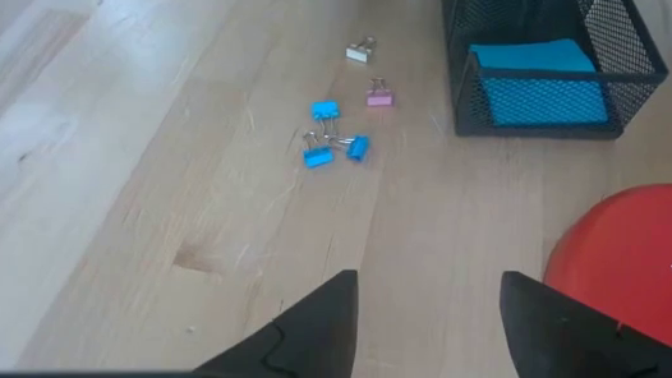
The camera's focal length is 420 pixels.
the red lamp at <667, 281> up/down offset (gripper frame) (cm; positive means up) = -3.3
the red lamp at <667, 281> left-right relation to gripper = right
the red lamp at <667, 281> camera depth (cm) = 19.0
